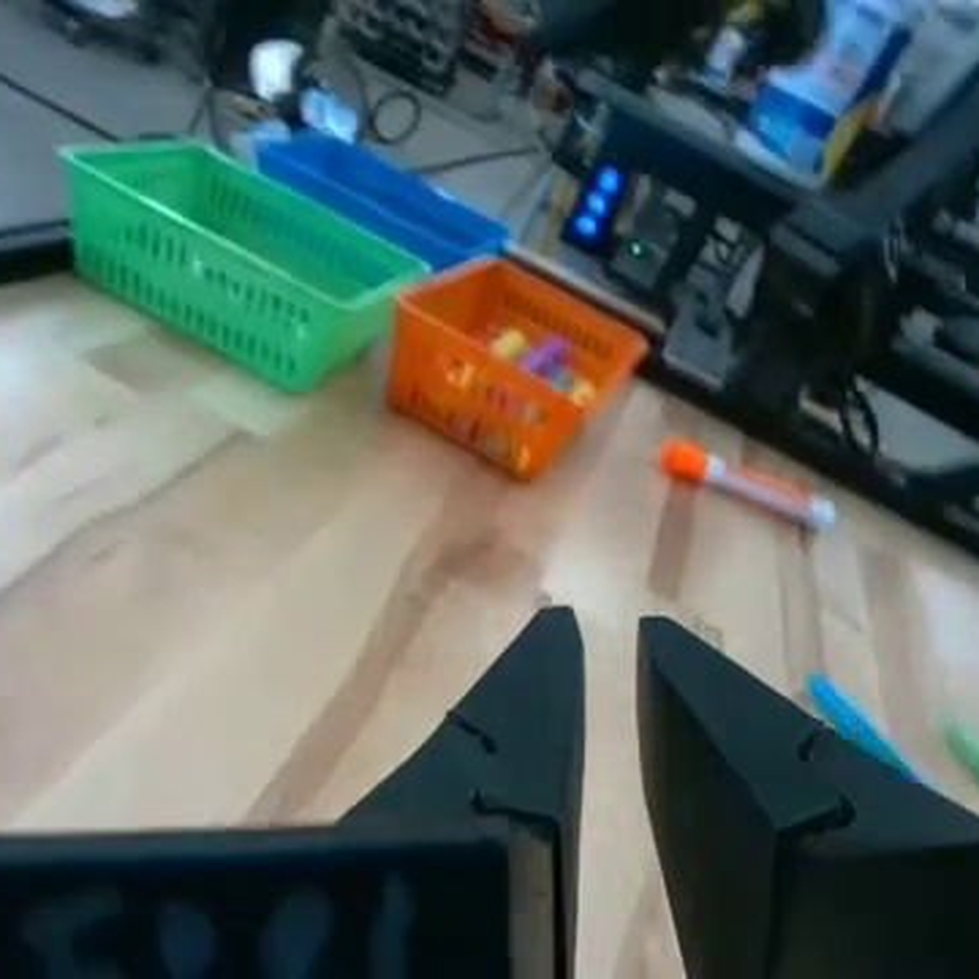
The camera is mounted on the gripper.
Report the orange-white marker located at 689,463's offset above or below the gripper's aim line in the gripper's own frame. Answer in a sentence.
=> The gripper's vertical error to the orange-white marker located at 689,463, expressed in its own frame, is 0.107m down.
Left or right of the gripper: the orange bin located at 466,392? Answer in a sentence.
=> To bring the tool in line with the orange bin located at 466,392, nudge it left.
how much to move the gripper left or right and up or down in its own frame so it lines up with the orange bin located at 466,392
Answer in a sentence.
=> The in-plane displacement from the gripper axis to the orange bin located at 466,392 amounts to 0.046m left and 0.044m down.
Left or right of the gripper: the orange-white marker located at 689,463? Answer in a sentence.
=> To bring the tool in line with the orange-white marker located at 689,463, nudge it right.
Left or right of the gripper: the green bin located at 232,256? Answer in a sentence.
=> To bring the tool in line with the green bin located at 232,256, nudge it left.
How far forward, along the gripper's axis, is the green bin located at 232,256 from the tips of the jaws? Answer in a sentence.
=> To be level with the green bin located at 232,256, the gripper must still advance 0.302m.
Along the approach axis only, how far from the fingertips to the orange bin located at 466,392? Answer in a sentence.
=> The fingertips would draw even with the orange bin located at 466,392 after a forward move of 0.325m.
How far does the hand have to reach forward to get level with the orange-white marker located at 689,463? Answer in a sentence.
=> Counting only the direction the gripper points, the orange-white marker located at 689,463 is ahead of the jaw tips by 0.412m.
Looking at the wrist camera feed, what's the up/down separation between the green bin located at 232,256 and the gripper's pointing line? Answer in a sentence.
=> The TCP, moving up or down in the tool frame to center on the green bin located at 232,256, needs to go 0.023m up.
